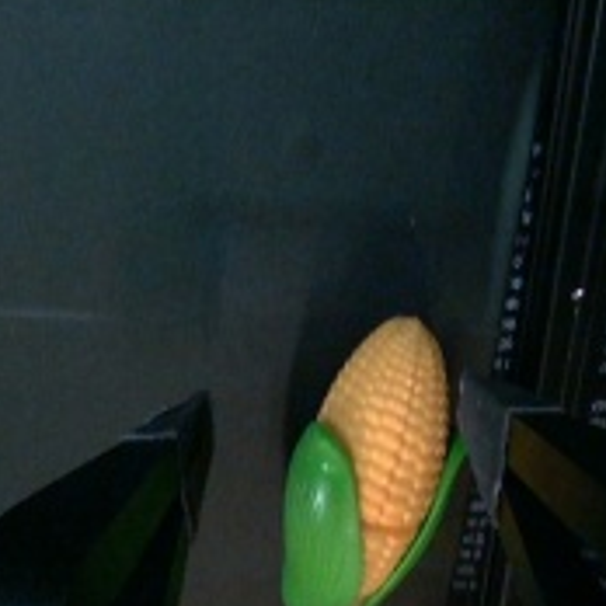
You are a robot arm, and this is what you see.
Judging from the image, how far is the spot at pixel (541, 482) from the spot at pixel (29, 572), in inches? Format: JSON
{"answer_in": 3.5}

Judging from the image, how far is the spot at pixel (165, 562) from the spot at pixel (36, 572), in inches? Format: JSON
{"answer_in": 1.7}

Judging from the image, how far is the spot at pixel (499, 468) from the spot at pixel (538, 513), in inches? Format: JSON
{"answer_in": 0.4}

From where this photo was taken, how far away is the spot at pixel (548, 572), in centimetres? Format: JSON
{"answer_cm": 11.0}

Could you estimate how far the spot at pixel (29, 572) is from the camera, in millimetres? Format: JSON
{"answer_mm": 73}

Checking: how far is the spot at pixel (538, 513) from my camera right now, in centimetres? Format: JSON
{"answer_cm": 11.7}

